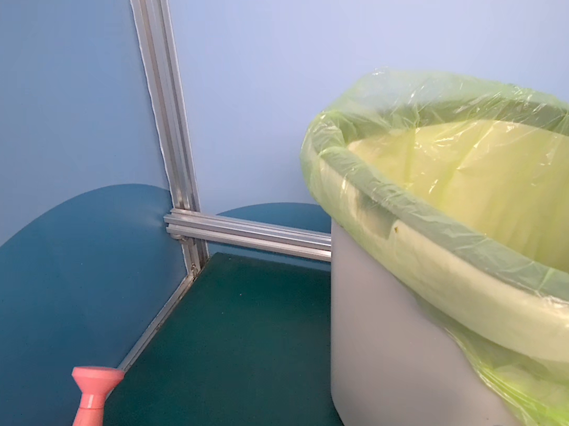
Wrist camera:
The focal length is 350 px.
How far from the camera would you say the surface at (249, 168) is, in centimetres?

about 54.4 centimetres

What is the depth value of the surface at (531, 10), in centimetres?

about 36.3 centimetres

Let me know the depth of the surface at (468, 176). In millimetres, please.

about 344 millimetres

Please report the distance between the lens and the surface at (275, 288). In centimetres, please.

about 55.1 centimetres

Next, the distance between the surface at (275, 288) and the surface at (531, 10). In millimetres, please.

about 446 millimetres

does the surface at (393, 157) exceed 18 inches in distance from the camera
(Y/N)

N

